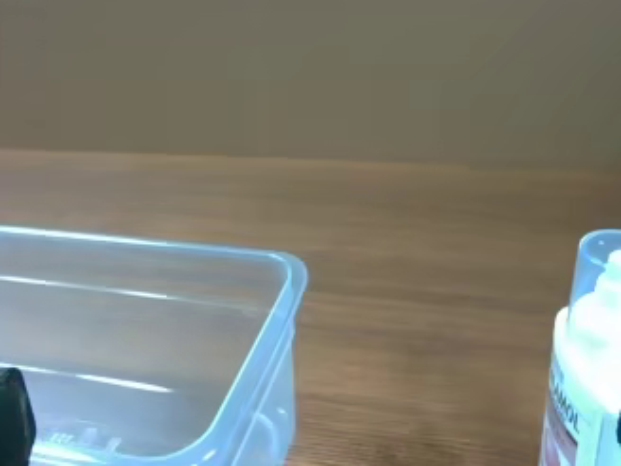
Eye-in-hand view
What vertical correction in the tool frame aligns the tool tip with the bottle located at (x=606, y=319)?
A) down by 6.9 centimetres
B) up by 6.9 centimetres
A
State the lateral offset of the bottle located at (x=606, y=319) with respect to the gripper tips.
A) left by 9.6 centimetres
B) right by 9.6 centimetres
B
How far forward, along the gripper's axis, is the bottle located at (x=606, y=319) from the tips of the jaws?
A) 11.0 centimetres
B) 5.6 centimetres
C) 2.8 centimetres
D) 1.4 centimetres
A
